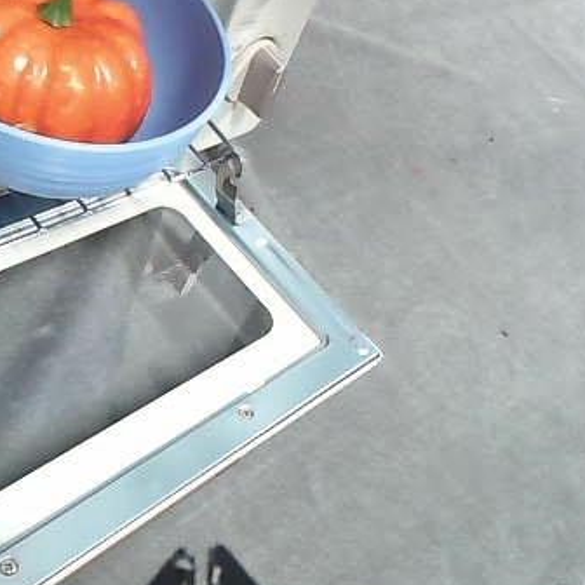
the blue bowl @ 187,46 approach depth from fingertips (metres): 0.25
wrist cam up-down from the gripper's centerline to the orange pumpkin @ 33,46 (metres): up: 0.09
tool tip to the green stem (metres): 0.24
